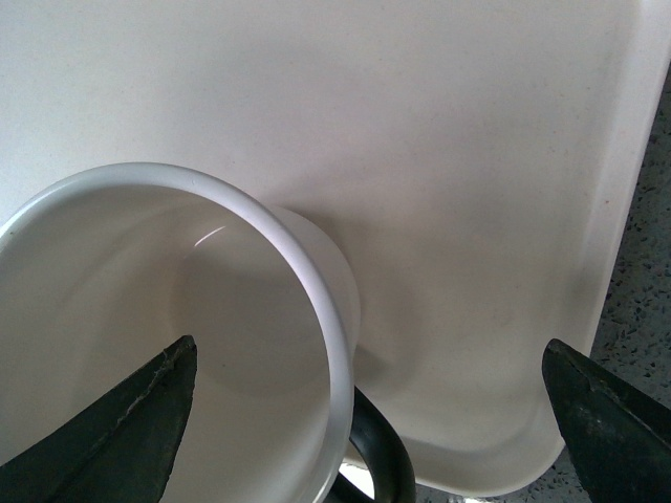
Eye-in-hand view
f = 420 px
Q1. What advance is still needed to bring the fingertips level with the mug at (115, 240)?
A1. 0.033 metres

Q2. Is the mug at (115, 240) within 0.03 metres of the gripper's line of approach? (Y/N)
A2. N

